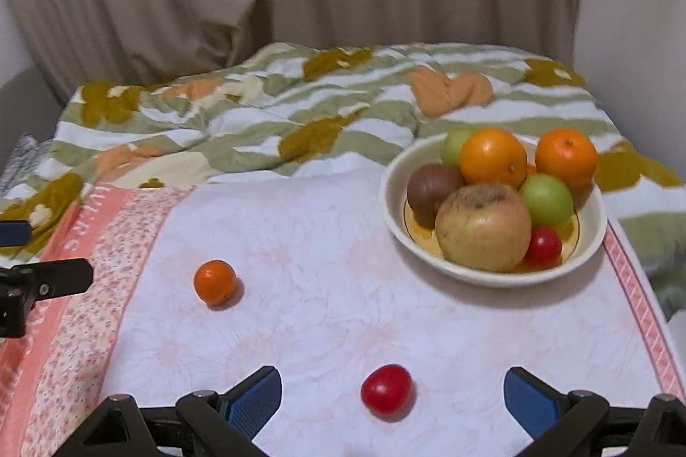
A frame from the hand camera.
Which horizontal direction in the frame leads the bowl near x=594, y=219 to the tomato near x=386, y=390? Left
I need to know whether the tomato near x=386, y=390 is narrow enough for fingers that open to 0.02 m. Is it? Nope
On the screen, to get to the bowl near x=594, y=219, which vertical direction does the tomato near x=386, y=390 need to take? Up
